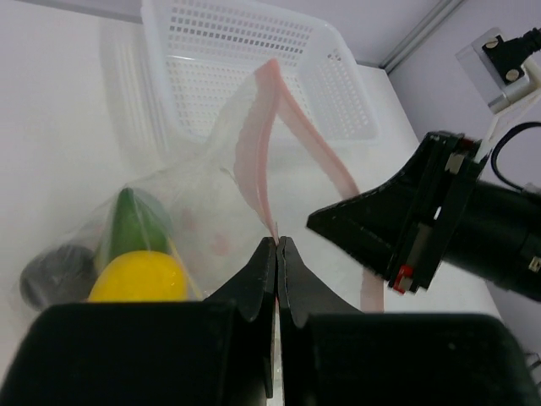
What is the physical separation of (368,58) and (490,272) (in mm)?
750

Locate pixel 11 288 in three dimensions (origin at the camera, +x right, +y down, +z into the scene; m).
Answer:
(-0.261, 0.083, 0.323)

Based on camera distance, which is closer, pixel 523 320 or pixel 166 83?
pixel 166 83

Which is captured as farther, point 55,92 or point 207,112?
point 207,112

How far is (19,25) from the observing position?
1.442 ft

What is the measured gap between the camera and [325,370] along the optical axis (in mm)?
31

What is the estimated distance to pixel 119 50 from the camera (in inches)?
19.51

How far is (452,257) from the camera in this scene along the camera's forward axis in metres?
0.20

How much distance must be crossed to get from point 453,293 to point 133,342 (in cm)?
68.9

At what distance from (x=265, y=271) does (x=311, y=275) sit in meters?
0.01

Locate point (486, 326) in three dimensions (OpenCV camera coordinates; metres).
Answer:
(0.021, 0.012, 0.033)

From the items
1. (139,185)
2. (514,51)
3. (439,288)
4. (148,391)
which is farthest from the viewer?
(439,288)

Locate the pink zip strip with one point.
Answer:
[254, 144]

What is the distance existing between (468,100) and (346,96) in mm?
316

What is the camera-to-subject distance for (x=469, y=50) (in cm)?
17.3

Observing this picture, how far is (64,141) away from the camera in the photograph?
404mm

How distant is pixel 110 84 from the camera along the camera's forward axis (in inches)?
18.30

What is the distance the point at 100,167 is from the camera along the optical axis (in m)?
0.41
